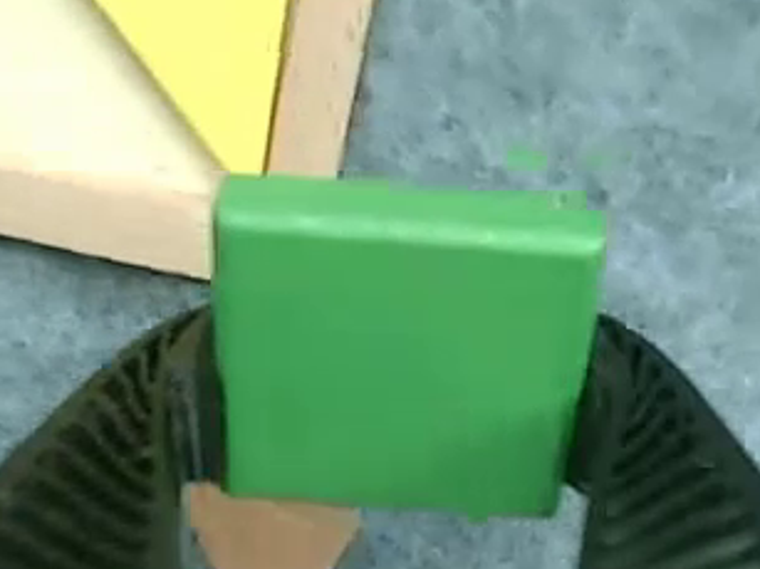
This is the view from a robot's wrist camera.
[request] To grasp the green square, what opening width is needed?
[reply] 3.7cm
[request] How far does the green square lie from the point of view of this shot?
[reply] 10.9cm
